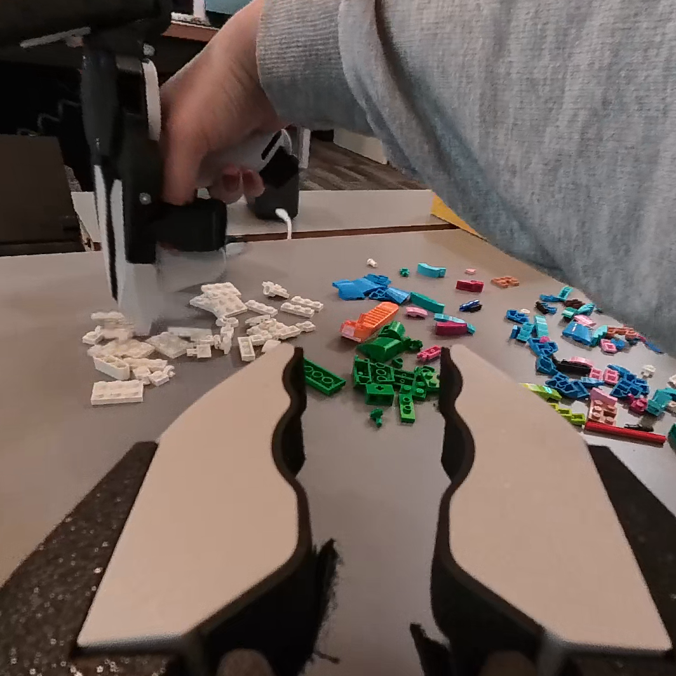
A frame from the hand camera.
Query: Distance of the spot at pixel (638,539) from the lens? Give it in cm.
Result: ~6.9 cm
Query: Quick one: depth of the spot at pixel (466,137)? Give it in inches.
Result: ~8.1 in
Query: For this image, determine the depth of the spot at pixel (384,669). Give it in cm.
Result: ~15.9 cm
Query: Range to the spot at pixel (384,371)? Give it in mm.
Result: ~313 mm
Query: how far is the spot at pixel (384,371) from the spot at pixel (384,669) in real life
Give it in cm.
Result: ~17.7 cm
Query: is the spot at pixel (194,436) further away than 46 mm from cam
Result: yes
